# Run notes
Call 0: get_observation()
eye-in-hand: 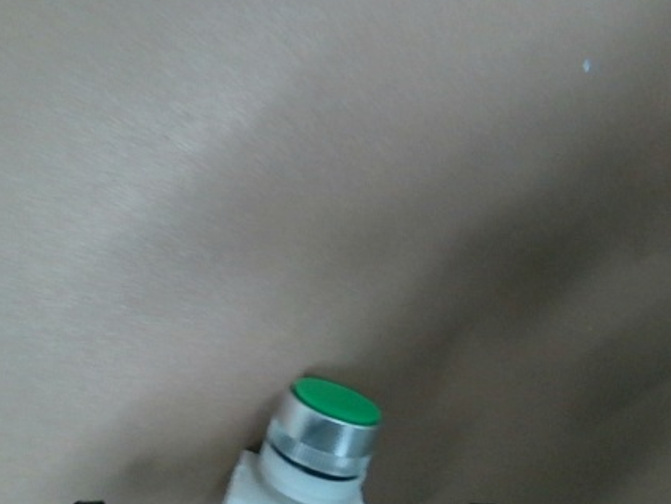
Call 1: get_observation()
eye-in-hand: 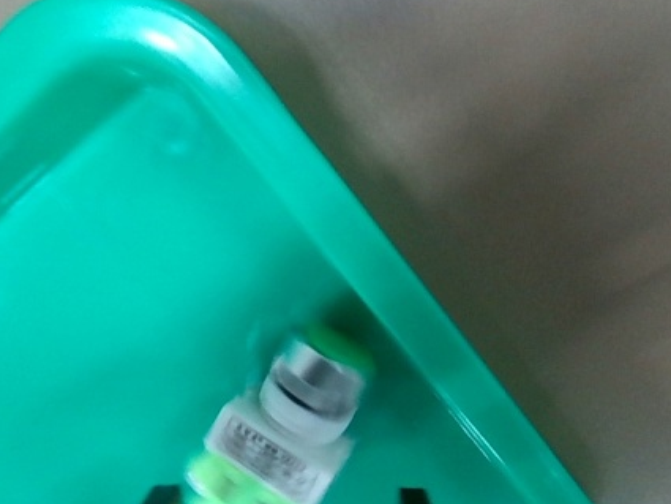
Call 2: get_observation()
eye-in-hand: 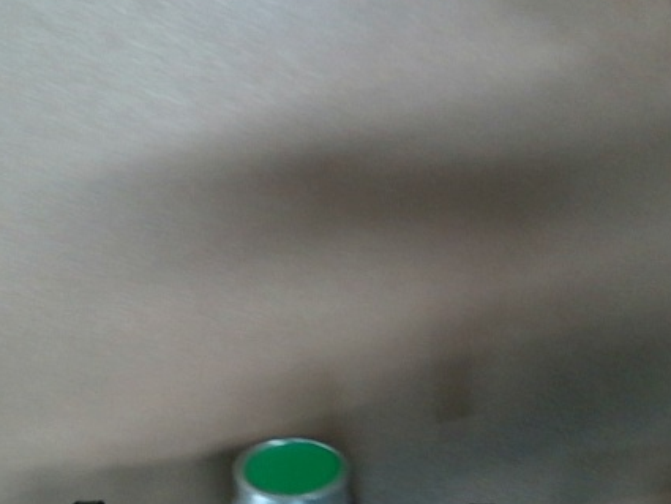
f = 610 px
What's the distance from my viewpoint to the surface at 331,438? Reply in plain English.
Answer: Relative to the camera, the surface at 331,438 sits at a depth of 16.3 centimeters.
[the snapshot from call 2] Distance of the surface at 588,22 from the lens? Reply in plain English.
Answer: The distance from the camera to the surface at 588,22 is 13.8 centimeters.
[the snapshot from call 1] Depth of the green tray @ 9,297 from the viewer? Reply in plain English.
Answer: The camera sees the green tray @ 9,297 at a depth of 18.8 centimeters.
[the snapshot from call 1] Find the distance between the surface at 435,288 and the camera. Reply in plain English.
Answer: The range from the camera to the surface at 435,288 is 18.2 centimeters.
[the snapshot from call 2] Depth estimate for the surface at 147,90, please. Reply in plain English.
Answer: The estimated depth of the surface at 147,90 from the camera is 13.7 centimeters.
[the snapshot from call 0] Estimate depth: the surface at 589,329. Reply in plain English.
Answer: Seen from the camera, the surface at 589,329 lies at a depth of 18.3 centimeters.
